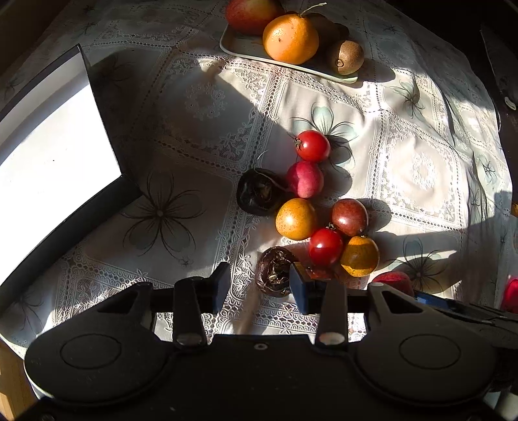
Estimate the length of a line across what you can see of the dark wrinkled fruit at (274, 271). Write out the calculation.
Real size ≈ 4.2 cm
Edge pixels: (270, 295), (279, 247)
Apparent size = √((279 − 270)² + (295 − 247)²) = 49 px
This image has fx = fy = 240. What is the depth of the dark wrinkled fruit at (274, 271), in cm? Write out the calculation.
Distance = focal length × real size ÷ apparent size = 240 × 4.2 ÷ 49 = 20.6 cm
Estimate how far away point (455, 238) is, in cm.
21.5
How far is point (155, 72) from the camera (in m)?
0.212
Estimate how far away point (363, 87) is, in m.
0.271
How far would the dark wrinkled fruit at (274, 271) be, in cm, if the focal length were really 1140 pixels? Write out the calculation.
Distance = focal length × real size ÷ apparent size = 1140 × 4.2 ÷ 49 = 97.7 cm
